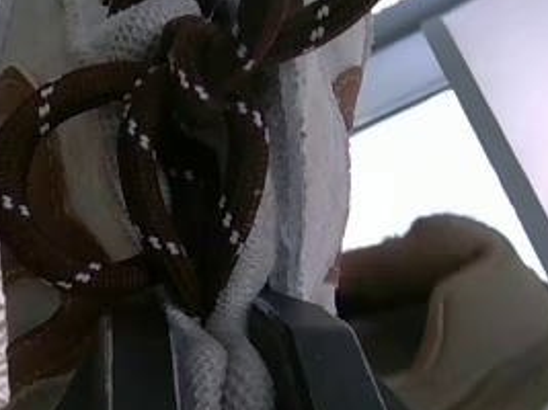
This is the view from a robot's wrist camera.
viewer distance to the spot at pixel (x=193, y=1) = 9.4 cm
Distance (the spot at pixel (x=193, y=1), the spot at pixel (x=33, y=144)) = 2.5 cm
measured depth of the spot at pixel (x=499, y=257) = 26.8 cm
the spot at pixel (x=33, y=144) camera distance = 8.6 cm
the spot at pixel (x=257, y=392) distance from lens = 7.5 cm
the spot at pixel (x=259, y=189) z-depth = 8.6 cm
